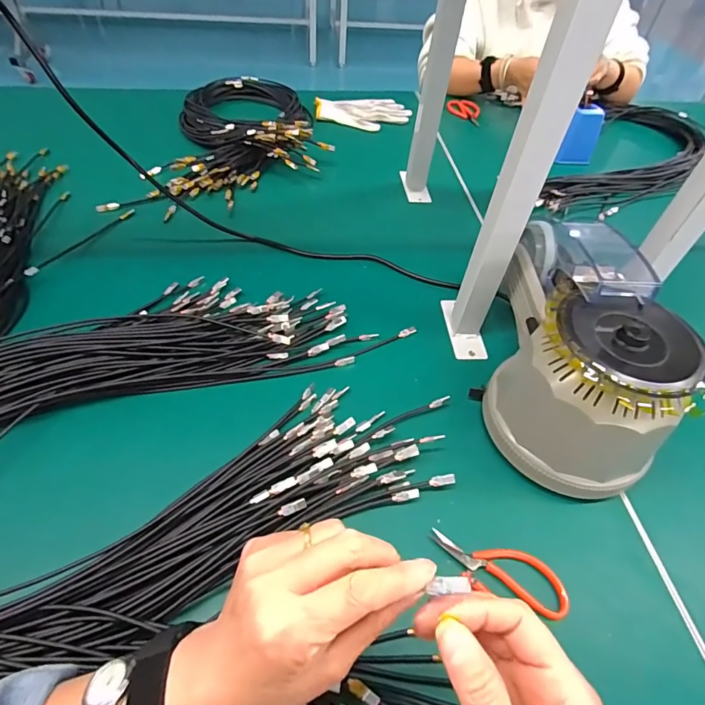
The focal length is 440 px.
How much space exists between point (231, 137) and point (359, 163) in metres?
0.24

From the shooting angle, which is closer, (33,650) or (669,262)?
(33,650)

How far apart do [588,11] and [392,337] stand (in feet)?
1.11

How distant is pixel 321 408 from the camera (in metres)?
0.46

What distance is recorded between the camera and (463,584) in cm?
21.5

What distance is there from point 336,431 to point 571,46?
359 mm

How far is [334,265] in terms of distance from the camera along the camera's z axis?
615 mm

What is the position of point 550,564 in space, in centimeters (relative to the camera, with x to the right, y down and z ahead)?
(17.5, 18.7, 38.5)

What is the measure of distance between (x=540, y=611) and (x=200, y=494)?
29.6 cm

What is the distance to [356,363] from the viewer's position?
501mm

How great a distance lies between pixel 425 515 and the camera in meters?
0.40

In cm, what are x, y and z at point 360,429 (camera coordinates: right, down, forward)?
(0.8, 7.8, 44.3)

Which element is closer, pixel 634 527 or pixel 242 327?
pixel 634 527

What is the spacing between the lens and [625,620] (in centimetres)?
35.6

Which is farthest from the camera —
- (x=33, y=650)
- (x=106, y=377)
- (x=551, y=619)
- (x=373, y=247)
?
(x=373, y=247)

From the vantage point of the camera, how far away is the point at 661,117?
1.03m

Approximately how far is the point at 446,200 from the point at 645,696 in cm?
67.1

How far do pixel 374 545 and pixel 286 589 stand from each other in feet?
0.15

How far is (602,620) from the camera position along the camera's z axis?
356mm

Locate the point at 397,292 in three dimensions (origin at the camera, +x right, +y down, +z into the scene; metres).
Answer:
(0.061, -0.081, 0.592)

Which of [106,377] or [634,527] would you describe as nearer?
[634,527]

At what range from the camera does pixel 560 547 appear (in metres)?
0.39

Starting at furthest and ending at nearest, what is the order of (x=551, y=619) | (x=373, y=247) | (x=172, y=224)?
1. (x=373, y=247)
2. (x=172, y=224)
3. (x=551, y=619)
